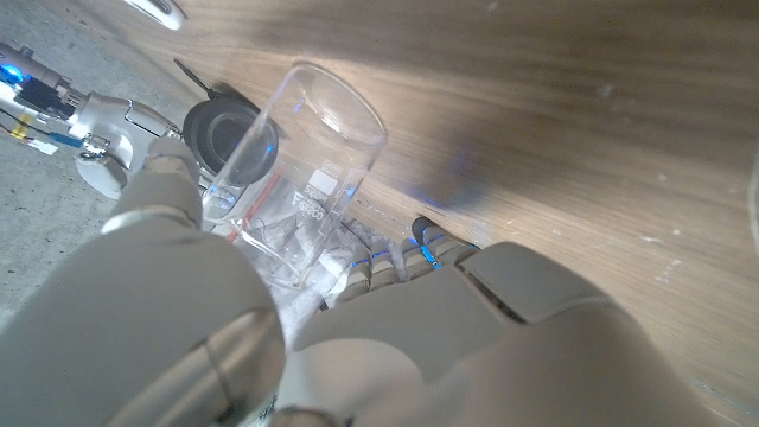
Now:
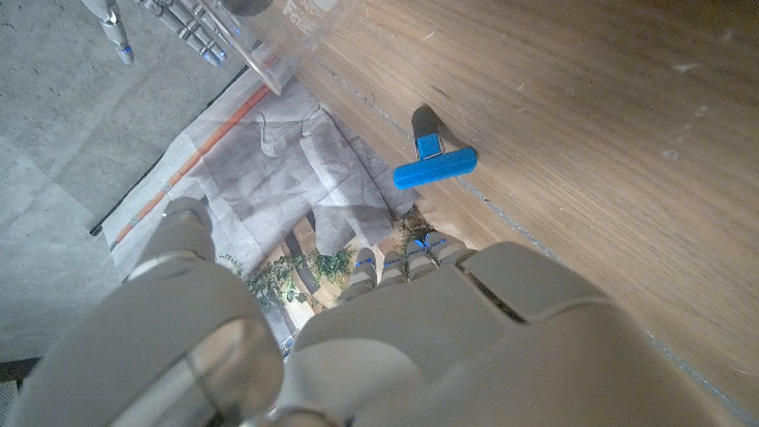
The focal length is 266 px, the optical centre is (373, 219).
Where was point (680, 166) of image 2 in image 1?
[675, 288]
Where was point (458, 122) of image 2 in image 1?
[456, 229]
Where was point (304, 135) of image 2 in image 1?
[298, 226]
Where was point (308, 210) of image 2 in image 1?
[321, 301]
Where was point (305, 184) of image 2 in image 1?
[311, 276]
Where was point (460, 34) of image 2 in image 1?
[447, 188]
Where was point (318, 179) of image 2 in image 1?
[324, 269]
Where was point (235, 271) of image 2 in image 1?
hidden
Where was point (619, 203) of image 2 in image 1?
[630, 299]
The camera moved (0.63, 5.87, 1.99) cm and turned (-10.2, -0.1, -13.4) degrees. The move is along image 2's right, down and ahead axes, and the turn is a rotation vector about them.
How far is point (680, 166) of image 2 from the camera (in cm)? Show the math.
Same point in image 1: (675, 288)
Lens distortion: small
Corrected for the turn = (675, 288) rotated by (10.2, 0.1, 13.4) degrees = (643, 304)
Disparity in y = 304 - 166 = 138 px
Pixels from centre = 304 - 219 = 85 px
Depth = (focal length · move down - pixels from centre · move ahead) / disparity = (266 · 5.87 - 85 · 1.99) / 138 = (1561.42 - 169.15) / 138 = 1392.27 / 138 = 10.1 cm
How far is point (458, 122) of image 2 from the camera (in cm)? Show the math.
Same point in image 1: (456, 229)
Lens distortion: small, but non-square pixels can throw off triangulation
Estimated depth ≈ 22.7 cm
